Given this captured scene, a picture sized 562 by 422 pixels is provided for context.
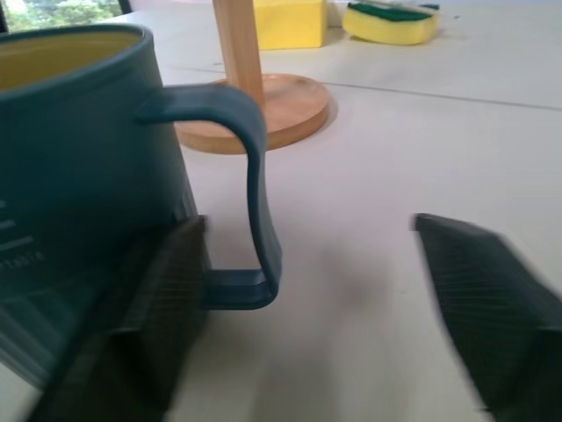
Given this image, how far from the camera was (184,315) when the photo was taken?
7.3cm

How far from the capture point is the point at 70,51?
107mm

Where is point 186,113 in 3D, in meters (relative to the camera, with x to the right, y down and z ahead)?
(-0.020, -0.022, 0.079)

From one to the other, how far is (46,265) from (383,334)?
4.17 inches

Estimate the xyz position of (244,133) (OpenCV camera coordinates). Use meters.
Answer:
(-0.008, -0.018, 0.082)

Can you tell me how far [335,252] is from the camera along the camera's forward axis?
0.508 feet

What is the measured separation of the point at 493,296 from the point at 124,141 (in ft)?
0.272

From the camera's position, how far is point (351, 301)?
134mm

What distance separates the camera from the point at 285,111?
260 mm

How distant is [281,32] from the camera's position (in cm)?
39.9

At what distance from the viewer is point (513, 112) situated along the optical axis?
24.8 cm

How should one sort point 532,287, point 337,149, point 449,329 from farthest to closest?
1. point 337,149
2. point 449,329
3. point 532,287

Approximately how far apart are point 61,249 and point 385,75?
0.325 m

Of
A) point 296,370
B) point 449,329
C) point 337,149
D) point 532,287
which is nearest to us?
point 532,287

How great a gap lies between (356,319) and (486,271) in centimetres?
6.8

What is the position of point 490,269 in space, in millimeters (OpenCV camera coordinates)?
(42, 12, 68)

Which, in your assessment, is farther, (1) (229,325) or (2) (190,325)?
(1) (229,325)

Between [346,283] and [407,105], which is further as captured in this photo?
[407,105]

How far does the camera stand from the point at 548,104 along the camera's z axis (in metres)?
0.254

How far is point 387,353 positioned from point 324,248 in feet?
0.174

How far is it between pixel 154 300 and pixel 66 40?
0.093 metres

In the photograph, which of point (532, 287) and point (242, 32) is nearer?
point (532, 287)

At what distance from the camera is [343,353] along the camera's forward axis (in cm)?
11.9
